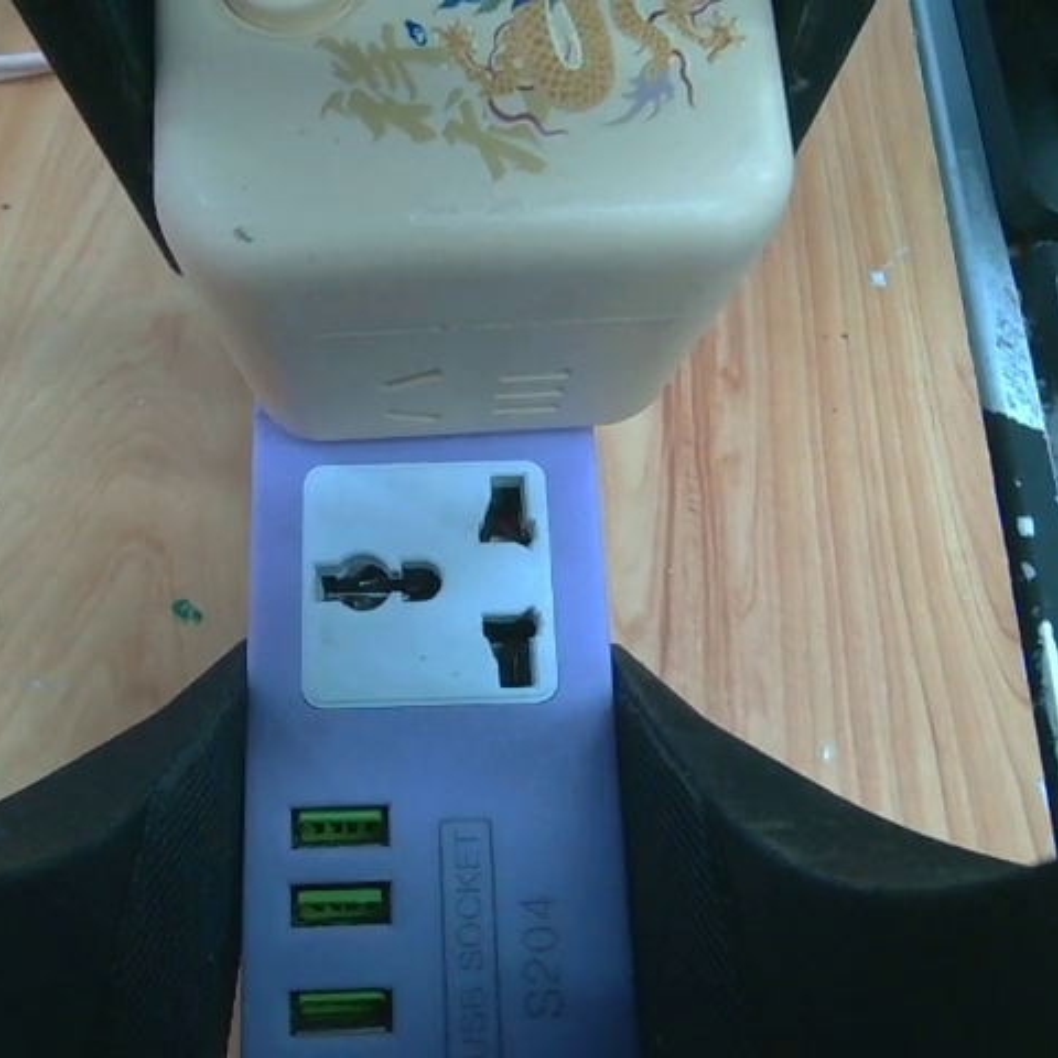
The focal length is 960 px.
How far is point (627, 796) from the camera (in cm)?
12.2
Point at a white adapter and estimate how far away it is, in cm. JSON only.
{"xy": [477, 177], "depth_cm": 7.8}
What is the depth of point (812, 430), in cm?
19.5
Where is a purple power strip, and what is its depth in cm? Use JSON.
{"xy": [494, 959], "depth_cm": 11.5}
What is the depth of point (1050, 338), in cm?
21.0
